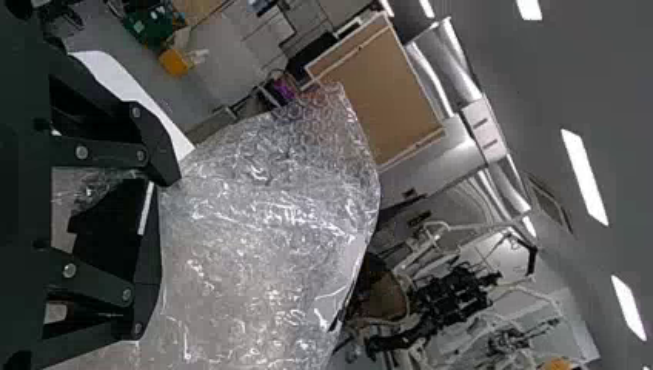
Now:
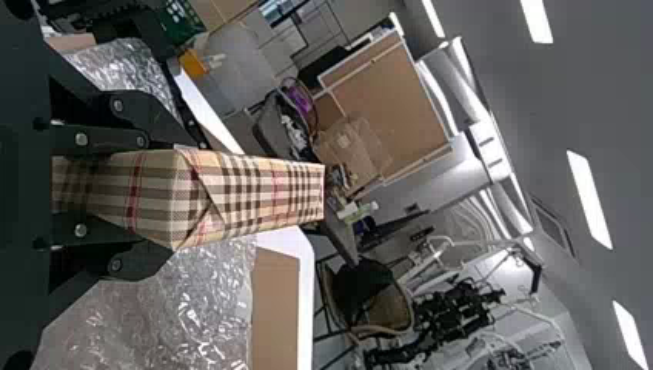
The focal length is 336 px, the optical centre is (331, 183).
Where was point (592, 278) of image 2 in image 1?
[590, 254]
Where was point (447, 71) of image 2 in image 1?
[438, 53]
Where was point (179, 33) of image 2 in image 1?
[159, 30]
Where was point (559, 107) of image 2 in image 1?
[552, 85]
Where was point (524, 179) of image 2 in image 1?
[519, 160]
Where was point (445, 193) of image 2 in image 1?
[442, 176]
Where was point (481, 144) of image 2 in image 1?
[475, 126]
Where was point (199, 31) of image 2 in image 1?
[180, 27]
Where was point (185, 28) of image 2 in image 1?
[165, 25]
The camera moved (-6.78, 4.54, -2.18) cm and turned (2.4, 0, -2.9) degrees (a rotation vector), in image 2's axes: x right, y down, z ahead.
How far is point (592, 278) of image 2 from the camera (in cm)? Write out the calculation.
Match in image 1: (590, 254)
Lens distortion: small
Corrected for the turn = (590, 254) rotated by (-2.4, 0, 2.9) degrees = (588, 282)
Parallax in x = 588 − 592 = -4 px, too small to triangulate
Depth ≈ 444.7 cm
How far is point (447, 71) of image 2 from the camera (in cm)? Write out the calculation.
Match in image 1: (438, 53)
Lens distortion: small
Corrected for the turn = (438, 53) rotated by (-2.4, 0, 2.9) degrees = (442, 74)
Parallax in x = 442 − 447 = -5 px, too small to triangulate
Depth ≈ 392.8 cm
